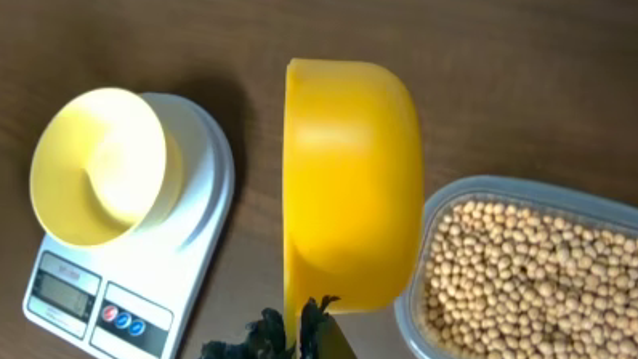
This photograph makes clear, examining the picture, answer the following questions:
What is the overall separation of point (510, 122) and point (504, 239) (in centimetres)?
10.5

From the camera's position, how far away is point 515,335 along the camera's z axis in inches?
11.86

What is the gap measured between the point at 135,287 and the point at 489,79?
12.44 inches

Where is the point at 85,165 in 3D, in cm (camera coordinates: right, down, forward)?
(-19.1, -1.1, 41.2)

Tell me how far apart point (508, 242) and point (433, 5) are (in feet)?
0.670

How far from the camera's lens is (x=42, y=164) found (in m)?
0.383

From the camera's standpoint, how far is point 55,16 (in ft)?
1.693

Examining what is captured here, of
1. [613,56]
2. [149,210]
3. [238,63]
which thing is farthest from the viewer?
[238,63]

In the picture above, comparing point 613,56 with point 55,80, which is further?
point 55,80

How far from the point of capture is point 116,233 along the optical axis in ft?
1.276

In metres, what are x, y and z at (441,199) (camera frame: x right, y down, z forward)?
(0.072, 0.012, 0.315)

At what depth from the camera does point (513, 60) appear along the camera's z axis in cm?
39.4

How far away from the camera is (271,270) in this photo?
40.3cm

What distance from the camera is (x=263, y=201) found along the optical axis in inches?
16.43

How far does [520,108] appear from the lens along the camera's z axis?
38.5cm

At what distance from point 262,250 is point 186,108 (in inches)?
5.09

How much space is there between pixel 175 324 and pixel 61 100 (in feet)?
0.841

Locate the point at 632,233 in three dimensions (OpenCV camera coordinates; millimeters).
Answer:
(171, 29, 297)

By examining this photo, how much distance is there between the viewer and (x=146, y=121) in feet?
1.228

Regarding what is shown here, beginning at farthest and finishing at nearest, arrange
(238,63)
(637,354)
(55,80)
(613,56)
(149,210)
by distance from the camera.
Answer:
1. (55,80)
2. (238,63)
3. (613,56)
4. (149,210)
5. (637,354)

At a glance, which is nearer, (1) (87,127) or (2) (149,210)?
(2) (149,210)

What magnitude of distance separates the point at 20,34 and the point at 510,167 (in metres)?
0.496

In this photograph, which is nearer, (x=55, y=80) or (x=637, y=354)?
(x=637, y=354)
